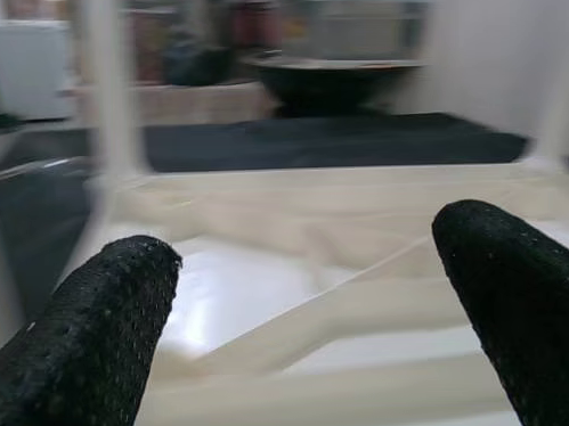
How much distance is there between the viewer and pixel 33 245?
0.391 meters

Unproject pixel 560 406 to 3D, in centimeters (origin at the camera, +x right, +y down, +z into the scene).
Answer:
(4.0, 2.8, 6.7)

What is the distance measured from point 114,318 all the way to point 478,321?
6.5cm

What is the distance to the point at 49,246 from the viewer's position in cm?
39.0

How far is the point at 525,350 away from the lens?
2.91 inches

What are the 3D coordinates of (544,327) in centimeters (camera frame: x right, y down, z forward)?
(4.0, 1.7, 7.0)

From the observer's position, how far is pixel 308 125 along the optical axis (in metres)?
0.869

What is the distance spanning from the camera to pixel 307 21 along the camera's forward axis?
960 millimetres

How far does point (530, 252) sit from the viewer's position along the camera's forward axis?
0.076m

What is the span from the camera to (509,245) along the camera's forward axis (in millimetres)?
80

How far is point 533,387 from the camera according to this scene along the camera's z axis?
0.072m

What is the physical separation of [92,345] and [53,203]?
0.470 meters

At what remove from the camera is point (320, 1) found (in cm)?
91.1

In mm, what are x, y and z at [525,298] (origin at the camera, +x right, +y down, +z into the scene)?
(39, 14, 75)
